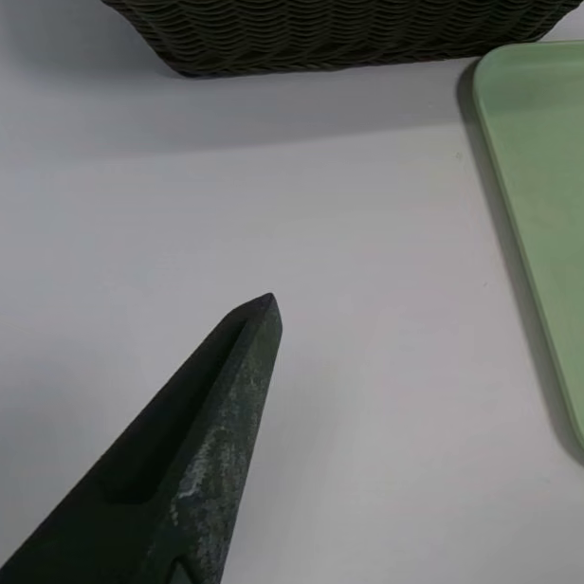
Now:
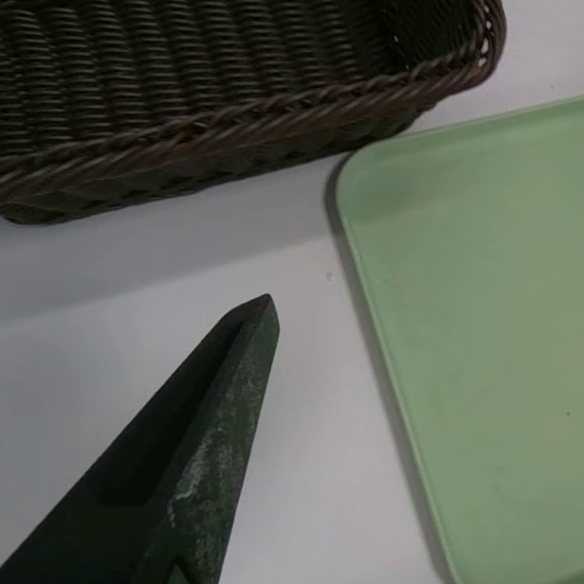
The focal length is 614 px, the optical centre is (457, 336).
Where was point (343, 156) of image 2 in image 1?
[476, 58]
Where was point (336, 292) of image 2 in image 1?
[466, 171]
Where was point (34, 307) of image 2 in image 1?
[177, 148]
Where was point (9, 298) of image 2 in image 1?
[153, 137]
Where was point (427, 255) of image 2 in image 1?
[553, 150]
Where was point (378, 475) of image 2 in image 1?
[504, 338]
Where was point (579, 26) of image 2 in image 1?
out of view
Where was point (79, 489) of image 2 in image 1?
on the gripper
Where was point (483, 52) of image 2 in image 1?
out of view
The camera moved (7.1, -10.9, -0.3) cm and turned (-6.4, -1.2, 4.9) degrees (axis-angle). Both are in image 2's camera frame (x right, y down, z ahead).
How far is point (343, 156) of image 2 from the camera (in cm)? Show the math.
Same point in image 1: (476, 58)
Lens distortion: small
Corrected for the turn = (476, 58) rotated by (6.4, 1.2, -4.9) degrees = (462, -31)
Parallax in y = -31 - 156 = -187 px
Pixels from centre = -31 - 336 = -367 px
Depth = (focal length × move down - pixels from centre × move ahead) / parallax = (614 × (-10.9) - (-367) × (-0.3)) / (-187) = (-6692.6 - 110.1) / (-187) = -6802.7 / (-187) = 36.4 cm
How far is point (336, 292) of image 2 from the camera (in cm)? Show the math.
Same point in image 1: (466, 171)
Lens distortion: small
Corrected for the turn = (466, 171) rotated by (6.4, 1.2, -4.9) degrees = (462, 94)
Parallax in y = 94 - 292 = -198 px
Pixels from centre = 94 - 336 = -242 px
Depth = (focal length × move down - pixels from centre × move ahead) / parallax = (614 × (-10.9) - (-242) × (-0.3)) / (-198) = (-6692.6 - 72.6) / (-198) = -6765.2 / (-198) = 34.2 cm
